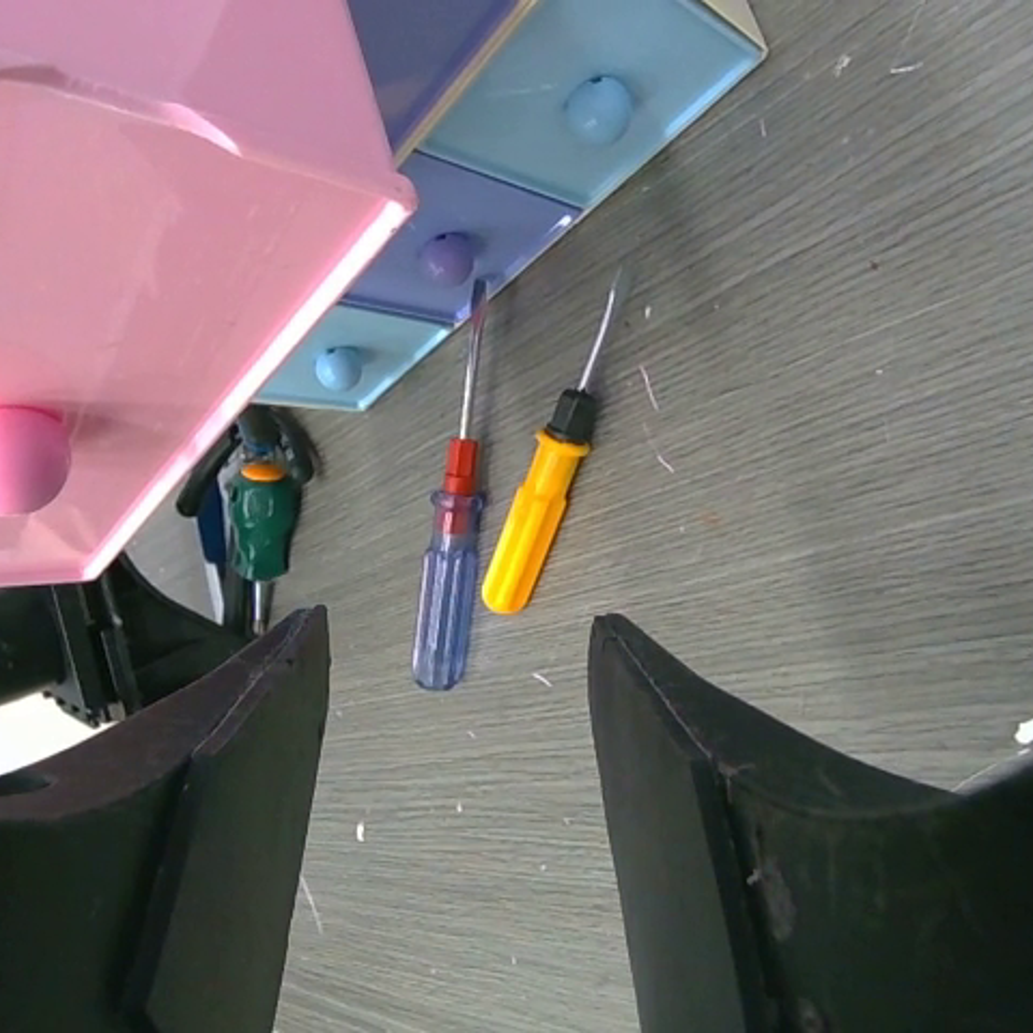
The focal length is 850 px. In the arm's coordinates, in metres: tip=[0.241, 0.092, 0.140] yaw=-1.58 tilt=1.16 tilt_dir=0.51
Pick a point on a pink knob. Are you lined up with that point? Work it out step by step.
Pink knob: pixel (3, 457)
Where the gripper would land if it went straight down: (818, 602)
Gap right in the image ≈ -0.029 m
Gap up in the image ≈ 0.029 m
Image right, in the arm's axes = (cos(yaw), sin(yaw)) = (cos(-1.58), sin(-1.58)) = (-0.009, -1.000)
Image up, in the arm's axes = (-sin(yaw), cos(yaw)) = (1.000, -0.009)
Move = gap right × image right + gap up × image up = -0.029 × (-0.009, -1.000) + 0.029 × (1.000, -0.009) = (0.029, 0.029) m
New position = tip + move = (0.241, 0.092) + (0.029, 0.029) = (0.270, 0.121) m
Length of the move = √(0.029² + 0.029²) = 0.041 m
Lined up (within 0.02 m)? 0.041 ≥ 0.02, so no
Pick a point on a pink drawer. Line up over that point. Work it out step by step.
Pink drawer: pixel (95, 257)
Where the gripper would land if it went straight down: (818, 602)
Gap right in the image ≈ 0.007 m (measured in the arm's xy plane; from this camera angle, the point appears left of the landing spot)
Gap up in the image ≈ 0.050 m
Image right, in the arm's axes = (cos(yaw), sin(yaw)) = (cos(-1.58), sin(-1.58)) = (-0.009, -1.000)
Image up, in the arm's axes = (-sin(yaw), cos(yaw)) = (1.000, -0.009)
Move = gap right × image right + gap up × image up = 0.007 × (-0.009, -1.000) + 0.050 × (1.000, -0.009) = (0.050, -0.007) m
New position = tip + move = (0.241, 0.092) + (0.050, -0.007) = (0.291, 0.085) m
Length of the move = √(0.050² + (-0.007)²) = 0.050 m
Lined up to begin with (within 0.02 m)? 0.050 ≥ 0.02, so no
